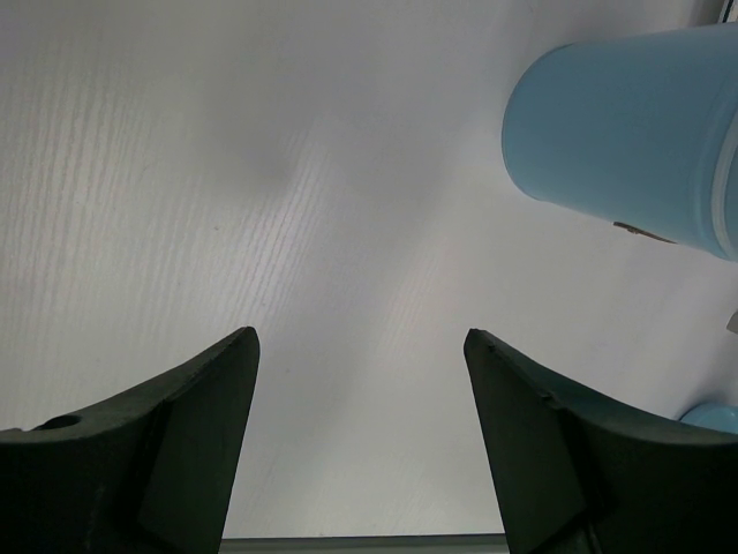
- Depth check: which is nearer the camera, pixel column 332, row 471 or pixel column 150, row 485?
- pixel column 150, row 485
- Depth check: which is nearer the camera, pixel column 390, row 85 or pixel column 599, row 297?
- pixel column 390, row 85
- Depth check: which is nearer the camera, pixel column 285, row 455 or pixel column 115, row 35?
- pixel column 115, row 35
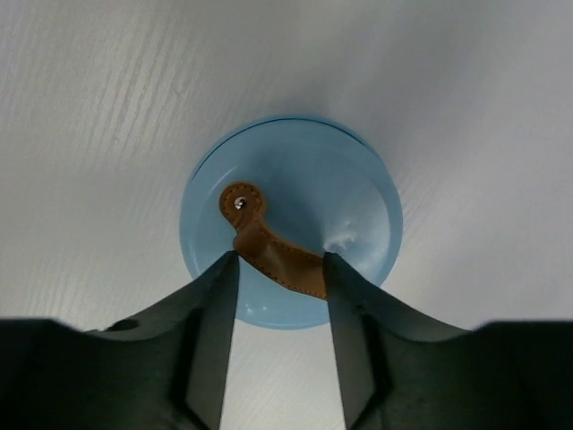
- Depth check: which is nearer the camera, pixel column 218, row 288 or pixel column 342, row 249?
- pixel column 218, row 288
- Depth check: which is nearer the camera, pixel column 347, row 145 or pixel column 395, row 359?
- pixel column 395, row 359
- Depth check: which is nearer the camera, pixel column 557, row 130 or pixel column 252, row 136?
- pixel column 252, row 136
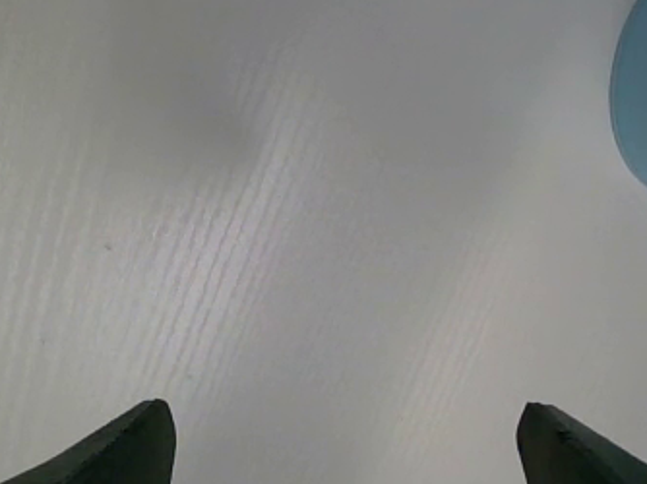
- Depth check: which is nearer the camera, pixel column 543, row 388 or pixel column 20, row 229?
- pixel column 20, row 229
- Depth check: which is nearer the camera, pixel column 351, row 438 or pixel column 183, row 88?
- pixel column 183, row 88
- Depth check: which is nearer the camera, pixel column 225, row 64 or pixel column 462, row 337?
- pixel column 225, row 64
